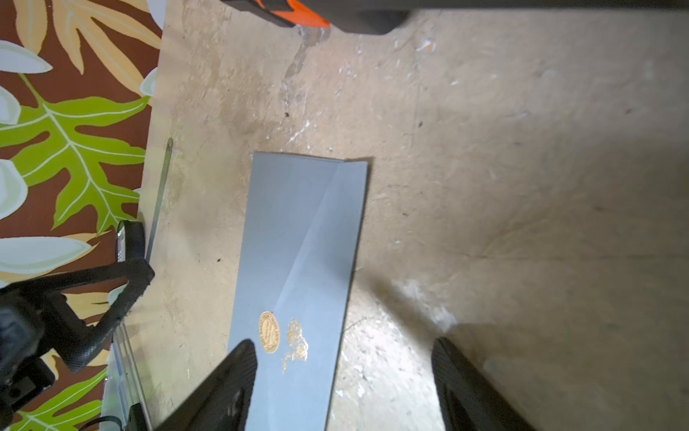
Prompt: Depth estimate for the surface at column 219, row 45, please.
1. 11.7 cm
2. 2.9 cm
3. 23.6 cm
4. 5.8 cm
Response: 3. 23.6 cm

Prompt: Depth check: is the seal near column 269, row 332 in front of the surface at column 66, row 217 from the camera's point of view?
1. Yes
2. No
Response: 1. Yes

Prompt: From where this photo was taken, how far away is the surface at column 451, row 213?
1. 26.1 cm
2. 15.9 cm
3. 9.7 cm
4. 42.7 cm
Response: 3. 9.7 cm

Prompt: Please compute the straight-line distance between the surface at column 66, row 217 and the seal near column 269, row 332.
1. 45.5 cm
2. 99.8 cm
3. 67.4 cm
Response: 1. 45.5 cm

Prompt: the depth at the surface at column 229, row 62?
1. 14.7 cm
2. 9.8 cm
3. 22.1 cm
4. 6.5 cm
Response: 3. 22.1 cm

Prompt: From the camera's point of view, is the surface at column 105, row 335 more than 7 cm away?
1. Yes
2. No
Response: 1. Yes

